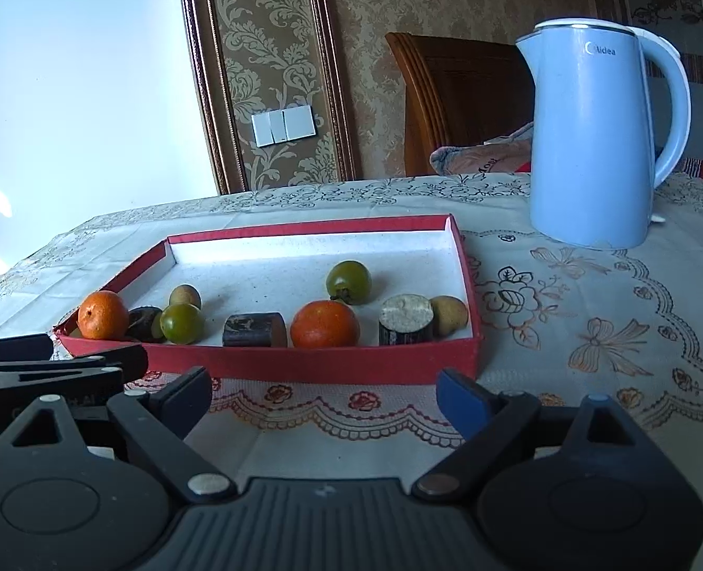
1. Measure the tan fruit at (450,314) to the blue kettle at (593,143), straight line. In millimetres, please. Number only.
242
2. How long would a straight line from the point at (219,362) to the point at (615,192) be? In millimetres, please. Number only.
385
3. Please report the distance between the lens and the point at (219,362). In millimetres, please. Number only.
234
